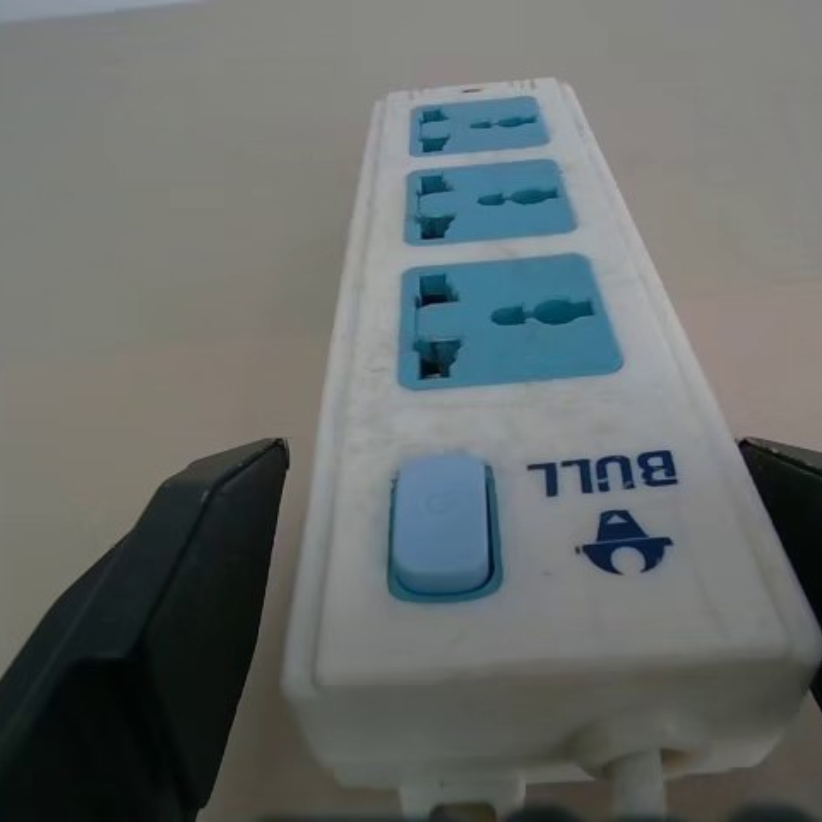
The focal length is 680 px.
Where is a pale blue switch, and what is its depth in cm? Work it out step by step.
Position in the image: (440, 543)
Edge pixels: (393, 525), (490, 525)
Size in pixels = 490 − 393 = 97 px
Physical size ≈ 1.1 cm
Distance = focal length × physical size / size in pixels = 680 × 1.1 / 97 = 7.7 cm
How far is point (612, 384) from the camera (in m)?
0.090
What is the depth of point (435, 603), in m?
0.071
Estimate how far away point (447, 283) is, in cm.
11.2
